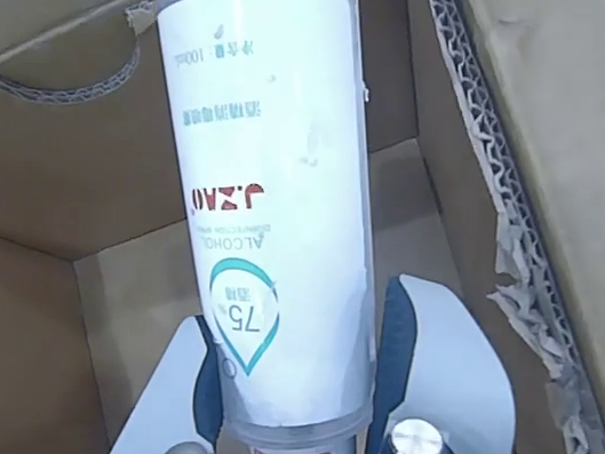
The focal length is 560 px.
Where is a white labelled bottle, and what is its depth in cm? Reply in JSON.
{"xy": [265, 206], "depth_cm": 9.4}
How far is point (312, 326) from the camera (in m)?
0.101
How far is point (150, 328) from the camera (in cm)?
31.3
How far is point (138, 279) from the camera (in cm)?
31.8
